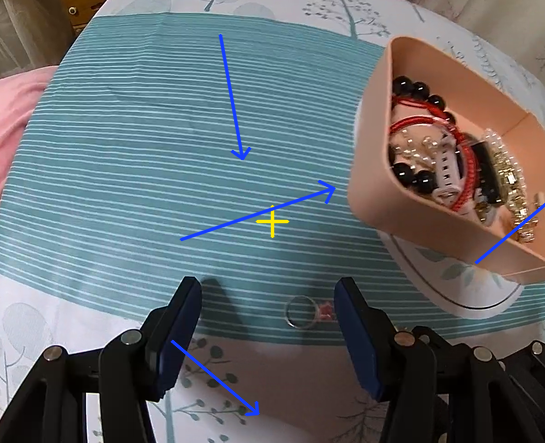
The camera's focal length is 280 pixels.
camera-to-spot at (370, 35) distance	20 centimetres.
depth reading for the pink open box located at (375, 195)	12 centimetres.
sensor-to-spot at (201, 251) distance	13 centimetres.
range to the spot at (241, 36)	18 centimetres.
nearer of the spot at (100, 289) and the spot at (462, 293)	The spot at (100, 289).
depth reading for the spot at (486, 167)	15 centimetres.
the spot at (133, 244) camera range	13 centimetres.
